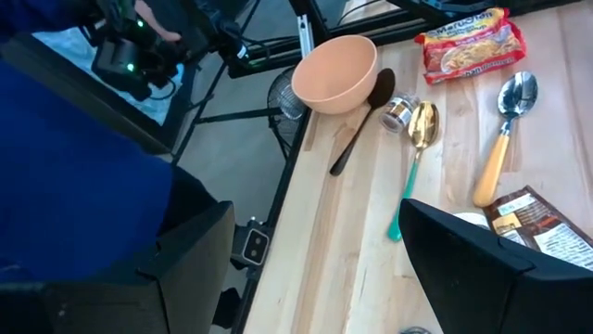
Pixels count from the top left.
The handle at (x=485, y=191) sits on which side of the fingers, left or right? right
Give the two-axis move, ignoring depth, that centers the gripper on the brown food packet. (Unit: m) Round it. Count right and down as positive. [0.22, 0.10]
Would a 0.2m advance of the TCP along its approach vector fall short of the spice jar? yes
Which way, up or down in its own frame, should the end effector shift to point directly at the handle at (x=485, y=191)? down
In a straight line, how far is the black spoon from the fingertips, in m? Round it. 0.43
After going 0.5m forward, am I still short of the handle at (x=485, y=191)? no
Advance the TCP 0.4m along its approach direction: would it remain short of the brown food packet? no
